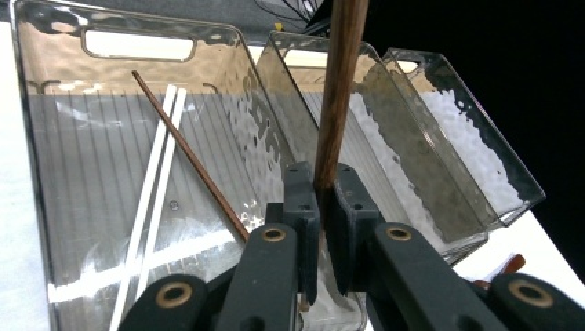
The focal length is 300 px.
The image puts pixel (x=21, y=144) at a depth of 8.2 inches.
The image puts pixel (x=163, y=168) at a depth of 9.6 inches.
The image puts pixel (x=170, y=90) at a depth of 11.1 inches.
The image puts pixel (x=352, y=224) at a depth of 3.0 inches.
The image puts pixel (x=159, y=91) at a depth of 11.1 inches.
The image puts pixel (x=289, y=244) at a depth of 2.7 inches.
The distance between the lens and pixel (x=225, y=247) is 9.6 inches.
